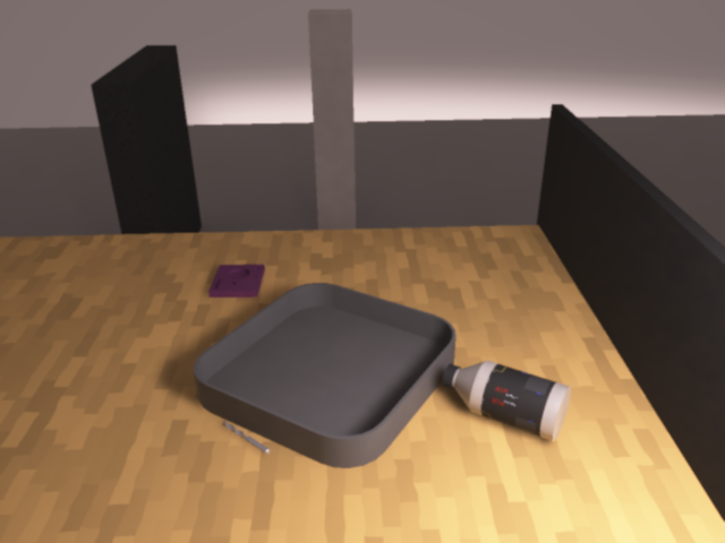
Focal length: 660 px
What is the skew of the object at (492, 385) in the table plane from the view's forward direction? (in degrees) 59°
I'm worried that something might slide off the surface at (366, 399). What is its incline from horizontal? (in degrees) 0°
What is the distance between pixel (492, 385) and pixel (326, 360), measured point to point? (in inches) 10 in
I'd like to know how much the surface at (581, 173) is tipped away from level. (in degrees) 90°
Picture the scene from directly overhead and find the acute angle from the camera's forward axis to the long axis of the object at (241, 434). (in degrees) 50°
